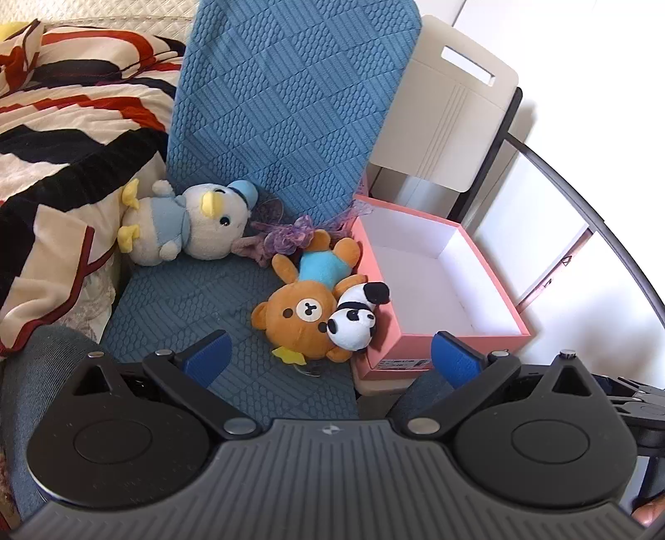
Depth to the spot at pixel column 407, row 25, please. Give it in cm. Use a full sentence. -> The spot at pixel column 407, row 25 lies at roughly 38.1 centimeters from the camera.
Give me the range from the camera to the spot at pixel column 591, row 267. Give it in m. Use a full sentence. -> The camera sees the spot at pixel column 591, row 267 at a depth of 0.473 meters.
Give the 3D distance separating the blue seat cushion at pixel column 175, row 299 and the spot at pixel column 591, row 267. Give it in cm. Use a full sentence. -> Measured in 3D, the distance from the blue seat cushion at pixel column 175, row 299 to the spot at pixel column 591, row 267 is 76.7 centimeters.
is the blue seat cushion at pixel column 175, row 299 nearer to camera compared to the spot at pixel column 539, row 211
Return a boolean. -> true
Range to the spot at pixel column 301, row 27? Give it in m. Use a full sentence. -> The depth of the spot at pixel column 301, row 27 is 0.378 meters.
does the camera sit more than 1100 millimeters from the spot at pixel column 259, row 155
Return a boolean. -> false
